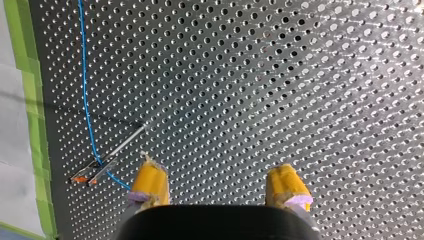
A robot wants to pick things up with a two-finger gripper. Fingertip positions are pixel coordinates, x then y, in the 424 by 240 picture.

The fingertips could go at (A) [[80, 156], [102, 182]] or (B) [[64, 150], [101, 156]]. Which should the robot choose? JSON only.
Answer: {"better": "A", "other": "misses"}

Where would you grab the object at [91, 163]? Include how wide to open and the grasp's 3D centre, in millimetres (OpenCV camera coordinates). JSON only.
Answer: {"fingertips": [[75, 165], [113, 172]], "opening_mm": 55, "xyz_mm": [-156, 54, 397]}

